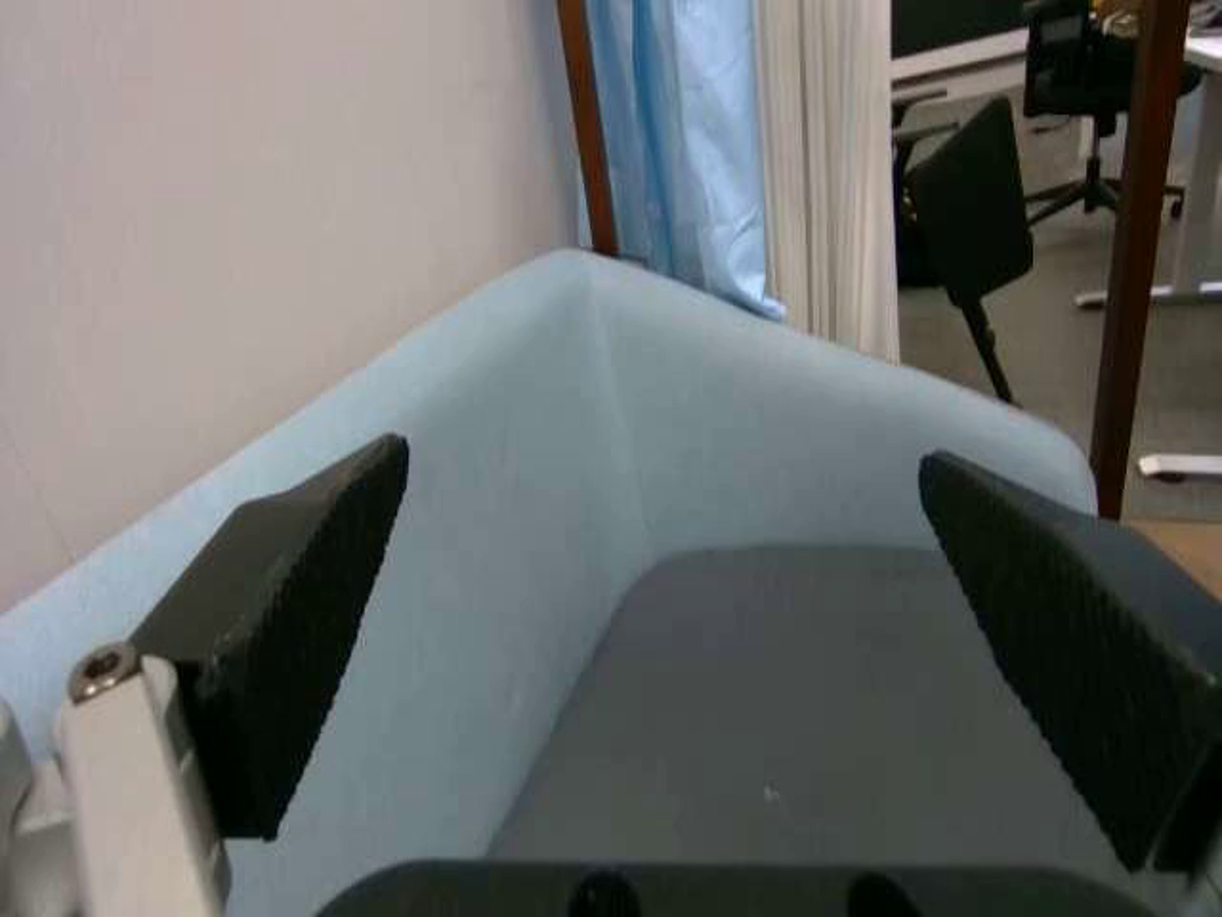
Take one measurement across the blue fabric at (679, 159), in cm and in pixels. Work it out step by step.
Real span ≈ 22.9 cm
Endpoints: (610, 167), (758, 151)
Span in the image = √((758 - 610)² + (167 - 151)²) = 149 px
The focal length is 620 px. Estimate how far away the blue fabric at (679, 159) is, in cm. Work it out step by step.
Distance from the camera = focal length · real span / span in the image = 620 · 22.9 / 149 = 95.3 cm
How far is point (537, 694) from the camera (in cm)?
72.5
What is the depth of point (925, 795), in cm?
56.6
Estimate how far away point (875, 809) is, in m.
0.568
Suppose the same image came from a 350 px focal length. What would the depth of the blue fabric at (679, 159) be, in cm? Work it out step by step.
Distance from the camera = focal length · real span / span in the image = 350 · 22.9 / 149 = 53.8 cm
